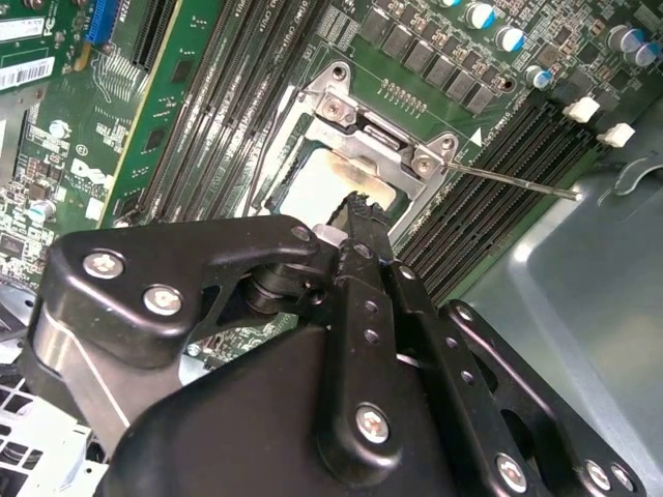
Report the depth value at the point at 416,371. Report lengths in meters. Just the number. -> 0.090
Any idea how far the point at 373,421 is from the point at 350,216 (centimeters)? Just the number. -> 9.5
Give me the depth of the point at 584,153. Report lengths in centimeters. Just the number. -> 18.0
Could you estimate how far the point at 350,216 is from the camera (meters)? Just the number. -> 0.150
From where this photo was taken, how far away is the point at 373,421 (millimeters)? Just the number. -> 63
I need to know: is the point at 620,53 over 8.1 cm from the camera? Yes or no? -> Yes
